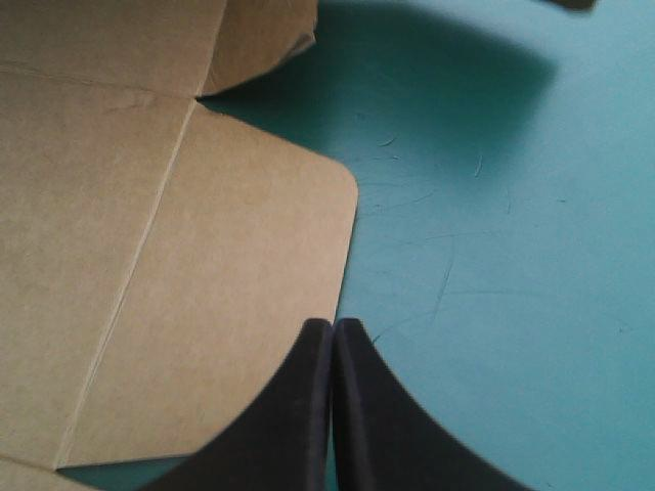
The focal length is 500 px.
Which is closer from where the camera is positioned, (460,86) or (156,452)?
(156,452)

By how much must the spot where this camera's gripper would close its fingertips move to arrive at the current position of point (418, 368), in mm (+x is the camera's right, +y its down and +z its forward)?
(36, 28, 86)

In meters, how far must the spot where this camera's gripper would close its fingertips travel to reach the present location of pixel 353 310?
0.098

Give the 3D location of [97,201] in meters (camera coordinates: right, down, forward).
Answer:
(-0.101, -0.009, 0.225)

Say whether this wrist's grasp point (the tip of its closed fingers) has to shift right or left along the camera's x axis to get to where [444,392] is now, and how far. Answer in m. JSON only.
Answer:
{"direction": "right", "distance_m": 0.046}

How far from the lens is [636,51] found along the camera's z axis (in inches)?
10.84

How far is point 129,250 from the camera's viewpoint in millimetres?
217

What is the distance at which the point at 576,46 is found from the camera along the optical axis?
10.95 inches

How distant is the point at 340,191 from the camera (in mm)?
237

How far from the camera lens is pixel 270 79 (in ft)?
0.883

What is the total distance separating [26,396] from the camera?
0.629ft

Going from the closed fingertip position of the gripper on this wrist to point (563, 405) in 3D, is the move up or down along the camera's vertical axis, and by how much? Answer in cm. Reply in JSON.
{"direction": "down", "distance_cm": 4.1}

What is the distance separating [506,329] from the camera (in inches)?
8.47

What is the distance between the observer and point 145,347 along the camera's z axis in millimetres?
203

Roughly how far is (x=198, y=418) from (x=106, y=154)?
125 mm

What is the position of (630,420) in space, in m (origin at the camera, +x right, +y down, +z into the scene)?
(0.120, 0.078, 0.200)

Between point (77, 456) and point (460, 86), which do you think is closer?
point (77, 456)

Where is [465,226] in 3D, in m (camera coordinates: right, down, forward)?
(0.065, 0.002, 0.236)

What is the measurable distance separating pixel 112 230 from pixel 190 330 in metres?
0.057

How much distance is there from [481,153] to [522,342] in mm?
94

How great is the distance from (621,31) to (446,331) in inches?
7.87

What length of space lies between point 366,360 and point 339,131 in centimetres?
18.1

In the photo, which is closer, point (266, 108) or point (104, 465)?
point (104, 465)

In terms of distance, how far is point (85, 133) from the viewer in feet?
0.784

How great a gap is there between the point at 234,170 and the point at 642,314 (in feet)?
0.628
